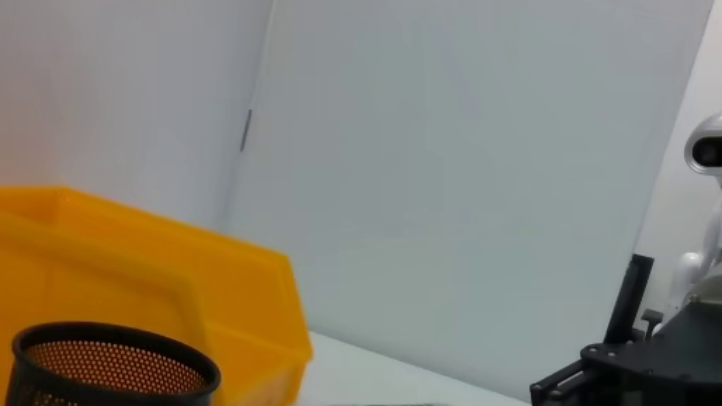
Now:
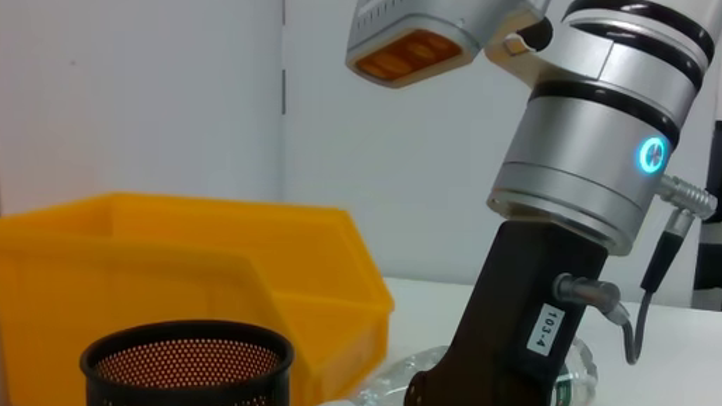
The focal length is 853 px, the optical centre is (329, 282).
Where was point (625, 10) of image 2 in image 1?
moved
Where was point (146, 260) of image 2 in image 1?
[89, 260]
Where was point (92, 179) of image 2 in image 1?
[46, 169]
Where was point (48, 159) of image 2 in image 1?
[9, 141]
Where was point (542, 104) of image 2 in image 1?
moved
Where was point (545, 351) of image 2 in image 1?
moved
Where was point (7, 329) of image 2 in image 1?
out of view
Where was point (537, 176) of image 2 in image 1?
moved
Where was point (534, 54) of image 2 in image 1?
moved
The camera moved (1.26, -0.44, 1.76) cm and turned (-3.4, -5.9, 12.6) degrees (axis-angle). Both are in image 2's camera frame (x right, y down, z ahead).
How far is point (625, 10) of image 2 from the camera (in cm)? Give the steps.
Match in image 1: it moved, so can't triangulate
Estimated depth ≈ 28.4 cm
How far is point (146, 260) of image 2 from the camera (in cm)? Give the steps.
Match in image 1: (89, 260)
Lens distortion: small
Without the rotation = (89, 260) rotated by (3.4, 5.9, -12.6) degrees = (176, 253)
Parallax in x = 176 − 146 = 30 px
Pixels from centre = 176 − 329 = -153 px
Depth = (focal length × move right − pixels from centre × move ahead) ÷ parallax = (853 × 1.26 − (-153) × 1.76) ÷ 30 = (1074.78 − (-269.28)) ÷ 30 = 1344.06 ÷ 30 = 44.8 cm
